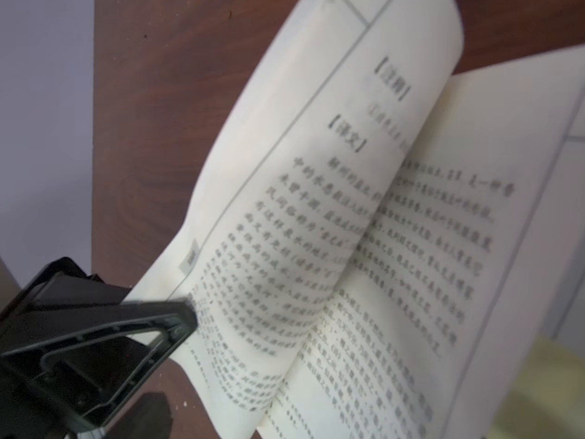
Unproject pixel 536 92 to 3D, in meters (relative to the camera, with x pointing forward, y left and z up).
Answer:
(0.098, -0.072, 0.035)

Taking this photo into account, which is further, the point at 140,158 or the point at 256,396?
the point at 140,158

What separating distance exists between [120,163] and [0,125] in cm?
21.3

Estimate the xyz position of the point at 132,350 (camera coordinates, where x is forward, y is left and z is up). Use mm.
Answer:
(157, 84, -64)

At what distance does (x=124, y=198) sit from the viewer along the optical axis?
0.371 m

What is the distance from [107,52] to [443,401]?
1.725ft

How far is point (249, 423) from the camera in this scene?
15.7 cm

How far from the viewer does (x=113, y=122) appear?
1.329 ft

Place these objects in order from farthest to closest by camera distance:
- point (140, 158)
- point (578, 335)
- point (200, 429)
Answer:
point (140, 158), point (200, 429), point (578, 335)

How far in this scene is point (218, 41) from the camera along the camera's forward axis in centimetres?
22.3

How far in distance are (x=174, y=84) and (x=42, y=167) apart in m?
0.341

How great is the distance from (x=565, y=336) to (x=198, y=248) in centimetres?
11.7

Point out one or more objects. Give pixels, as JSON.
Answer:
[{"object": "flat page", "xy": [471, 279]}]

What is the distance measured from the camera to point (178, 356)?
16.1 centimetres

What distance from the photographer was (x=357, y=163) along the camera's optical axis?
90 millimetres

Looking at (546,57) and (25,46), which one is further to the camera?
(25,46)

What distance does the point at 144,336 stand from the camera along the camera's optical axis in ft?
0.499

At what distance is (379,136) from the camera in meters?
0.088
